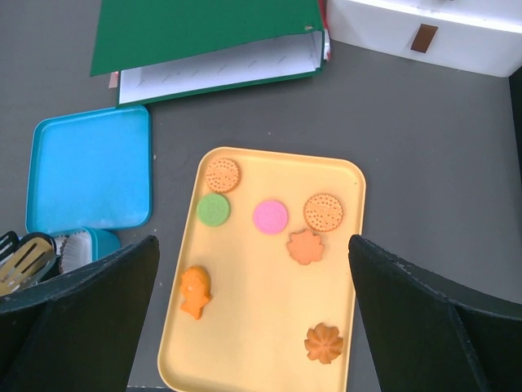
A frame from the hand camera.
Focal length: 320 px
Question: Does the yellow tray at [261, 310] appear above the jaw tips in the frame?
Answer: no

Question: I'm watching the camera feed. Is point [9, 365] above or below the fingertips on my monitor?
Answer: below

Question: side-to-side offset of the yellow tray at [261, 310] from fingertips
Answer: 0.5 cm right

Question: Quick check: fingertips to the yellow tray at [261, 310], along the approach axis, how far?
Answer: ~6.6 cm

